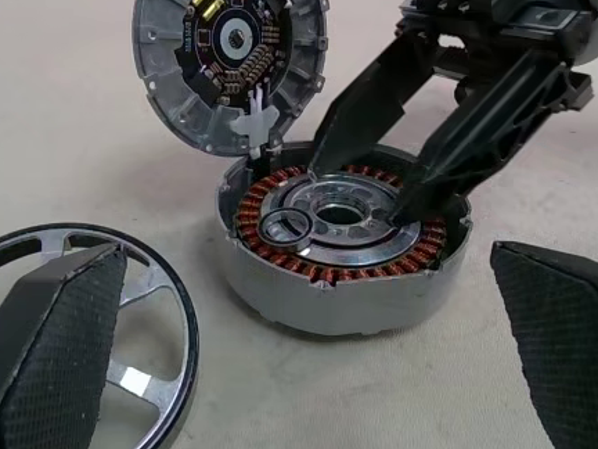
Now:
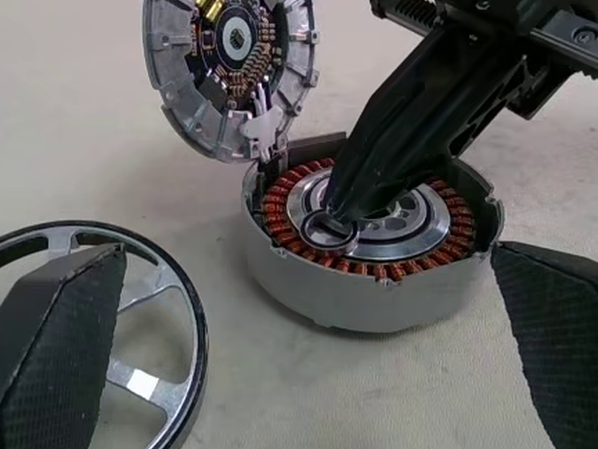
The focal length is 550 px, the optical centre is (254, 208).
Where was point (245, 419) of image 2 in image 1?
[236, 415]
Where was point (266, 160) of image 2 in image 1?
[256, 157]
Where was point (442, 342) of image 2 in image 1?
[426, 339]
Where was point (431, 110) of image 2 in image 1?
moved
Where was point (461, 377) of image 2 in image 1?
[445, 372]
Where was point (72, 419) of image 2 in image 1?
on the gripper
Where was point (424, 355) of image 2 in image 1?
[409, 351]
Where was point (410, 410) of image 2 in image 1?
[395, 405]
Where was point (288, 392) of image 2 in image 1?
[277, 389]
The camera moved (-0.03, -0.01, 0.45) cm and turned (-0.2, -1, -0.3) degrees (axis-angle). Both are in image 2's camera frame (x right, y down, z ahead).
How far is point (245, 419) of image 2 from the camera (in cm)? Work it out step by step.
Match in image 1: (236, 415)
Lens distortion: small
Without the rotation = (236, 415) rotated by (0.2, 1, 0.3) degrees = (245, 413)
Parallax in y = 413 - 419 = -6 px, too small to triangulate
Depth ≈ 15.3 cm
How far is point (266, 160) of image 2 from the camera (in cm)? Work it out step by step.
Match in image 1: (256, 157)
Lens distortion: small
Without the rotation = (256, 157) rotated by (0.2, 1, 0.3) degrees = (266, 155)
Parallax in y = 155 - 160 = -5 px, too small to triangulate
Depth ≈ 21.7 cm
